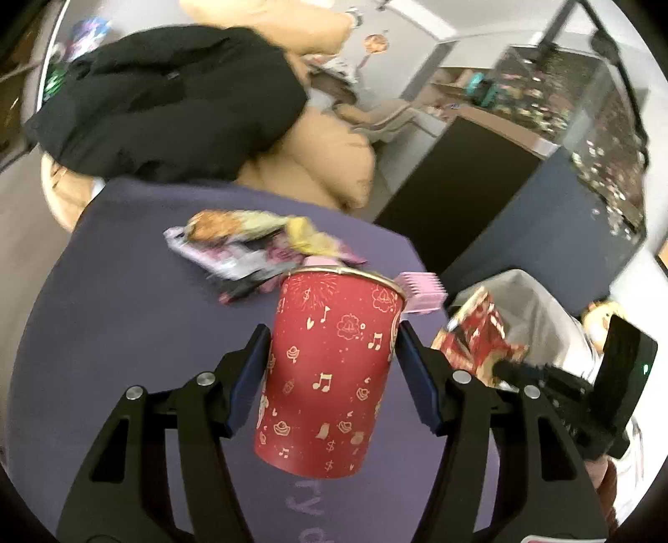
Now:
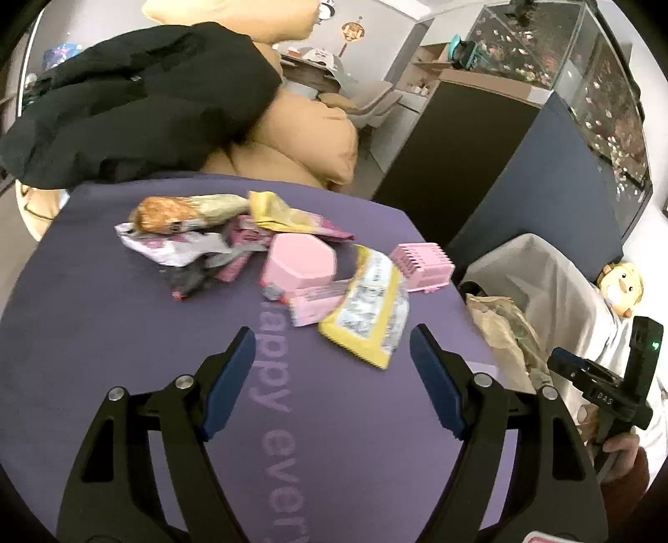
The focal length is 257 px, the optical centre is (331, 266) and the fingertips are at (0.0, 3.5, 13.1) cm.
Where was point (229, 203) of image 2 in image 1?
[267, 221]
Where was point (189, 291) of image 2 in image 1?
[233, 298]
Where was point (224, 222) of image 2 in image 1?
[261, 237]
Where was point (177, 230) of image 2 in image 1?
[223, 242]
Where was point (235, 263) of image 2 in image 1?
[275, 278]
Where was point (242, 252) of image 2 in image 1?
[283, 270]
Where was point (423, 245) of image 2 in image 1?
[422, 274]
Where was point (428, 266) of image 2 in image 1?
[424, 293]
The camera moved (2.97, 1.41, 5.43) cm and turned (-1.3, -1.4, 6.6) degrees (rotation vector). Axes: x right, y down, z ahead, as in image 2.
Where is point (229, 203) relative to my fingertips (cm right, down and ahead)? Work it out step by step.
In image 1: (267, 221)
Lens distortion: too large to triangulate
Depth by eye: about 24.8 cm
Right of the camera: about -10.6 cm
Down from the camera: about -6.6 cm
From the fingertips = (right, down, depth) - fingertips = (-10.6, -6.6, 24.8) - (0.0, 3.5, 13.1) = (-10.6, -10.1, 11.7) cm
Between the fingers? no
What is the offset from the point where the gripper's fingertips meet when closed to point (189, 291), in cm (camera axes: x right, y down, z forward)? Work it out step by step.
In image 1: (233, 298)
Lens distortion: too large to triangulate
Depth by eye: about 18.1 cm
Right of the camera: about -11.2 cm
Down from the camera: about 2.0 cm
From the fingertips = (right, down, depth) - fingertips = (-11.2, 2.0, 18.1) - (0.0, 3.5, 13.1) = (-11.2, -1.5, 5.0) cm
Between the fingers? no
